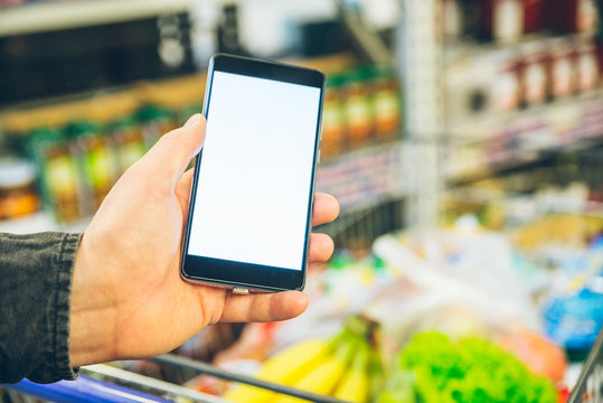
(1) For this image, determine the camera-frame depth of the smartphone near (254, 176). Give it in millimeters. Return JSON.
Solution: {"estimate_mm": 575}
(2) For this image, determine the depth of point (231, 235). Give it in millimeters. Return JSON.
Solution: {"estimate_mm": 568}
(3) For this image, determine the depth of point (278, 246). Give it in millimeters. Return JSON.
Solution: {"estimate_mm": 571}
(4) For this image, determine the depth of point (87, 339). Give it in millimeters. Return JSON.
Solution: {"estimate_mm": 513}
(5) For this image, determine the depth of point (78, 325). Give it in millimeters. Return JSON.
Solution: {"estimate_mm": 512}
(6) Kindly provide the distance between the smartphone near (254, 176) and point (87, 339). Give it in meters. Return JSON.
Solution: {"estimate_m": 0.145}
